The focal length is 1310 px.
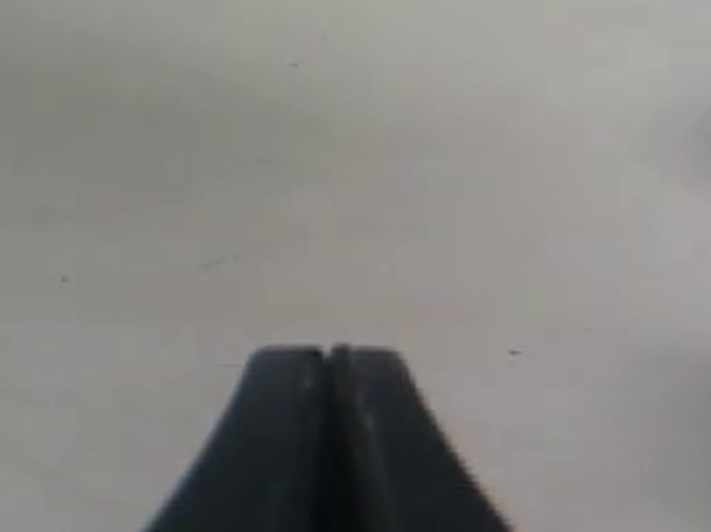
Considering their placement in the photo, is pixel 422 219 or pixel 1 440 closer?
pixel 1 440

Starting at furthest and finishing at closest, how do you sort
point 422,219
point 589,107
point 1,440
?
1. point 589,107
2. point 422,219
3. point 1,440

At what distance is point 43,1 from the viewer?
1.528 feet

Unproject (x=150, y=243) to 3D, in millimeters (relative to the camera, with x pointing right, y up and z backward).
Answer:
(-59, 7, -380)

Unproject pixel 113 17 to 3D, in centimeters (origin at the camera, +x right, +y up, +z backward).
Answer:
(-8.7, 8.9, -46.2)

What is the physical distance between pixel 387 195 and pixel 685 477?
0.406ft

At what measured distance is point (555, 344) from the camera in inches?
14.65

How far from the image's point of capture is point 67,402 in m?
0.335

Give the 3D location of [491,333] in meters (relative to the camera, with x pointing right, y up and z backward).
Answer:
(0.038, -0.019, -0.372)

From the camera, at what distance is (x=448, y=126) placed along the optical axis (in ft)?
1.446

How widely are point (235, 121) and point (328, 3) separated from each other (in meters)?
0.088

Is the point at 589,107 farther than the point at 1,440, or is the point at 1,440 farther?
the point at 589,107

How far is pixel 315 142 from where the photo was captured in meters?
0.424

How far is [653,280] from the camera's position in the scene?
396 millimetres

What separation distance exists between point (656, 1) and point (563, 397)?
232mm

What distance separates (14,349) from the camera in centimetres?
34.5

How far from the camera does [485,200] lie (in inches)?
16.29

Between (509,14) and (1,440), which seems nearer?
(1,440)

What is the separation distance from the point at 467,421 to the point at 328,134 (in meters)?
0.122

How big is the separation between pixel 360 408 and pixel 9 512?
22.6 cm

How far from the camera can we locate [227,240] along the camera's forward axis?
0.386 meters

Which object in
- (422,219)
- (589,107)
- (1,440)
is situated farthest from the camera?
(589,107)

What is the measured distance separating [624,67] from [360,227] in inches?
5.72
